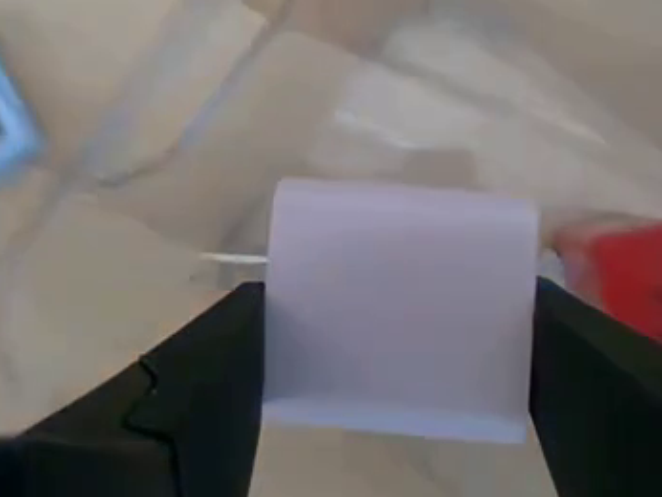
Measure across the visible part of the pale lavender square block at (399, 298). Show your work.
True size ≈ 3.9 cm
Endpoints: (391, 432), (406, 186)
Apparent size = sqrt((406 - 391)^2 + (432 - 186)^2) = 246 px
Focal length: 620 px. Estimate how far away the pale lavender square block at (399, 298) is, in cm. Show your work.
Distance from the camera = focal length * true size / apparent size = 620 * 3.9 / 246 = 9.8 cm
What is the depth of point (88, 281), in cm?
24.9
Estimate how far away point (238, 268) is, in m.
0.240
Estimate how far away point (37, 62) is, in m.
0.249
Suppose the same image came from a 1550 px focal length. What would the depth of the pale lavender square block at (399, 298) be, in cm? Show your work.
Distance from the camera = focal length * true size / apparent size = 1550 * 3.9 / 246 = 24.6 cm
